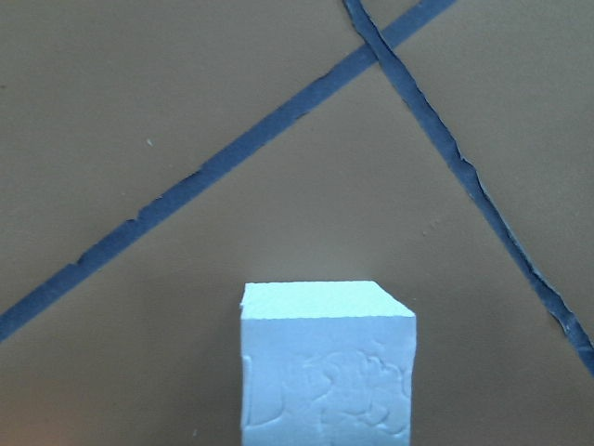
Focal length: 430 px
1. Looking at this photo, what's the depth of the point at column 249, row 84?
Roughly 19.1 cm from the viewpoint.
2. nearer the camera? the point at column 503, row 196 or the point at column 373, row 308
The point at column 373, row 308 is the nearer one.
3. Quick one: depth of the point at column 507, row 192?
It's roughly 20.4 cm from the lens.
4. The point at column 360, row 408 closer than 9 cm to the lens? (yes/no)
no
5. How far is it from the point at column 249, row 84 over to the point at column 319, row 198?
The distance is about 6.0 cm.
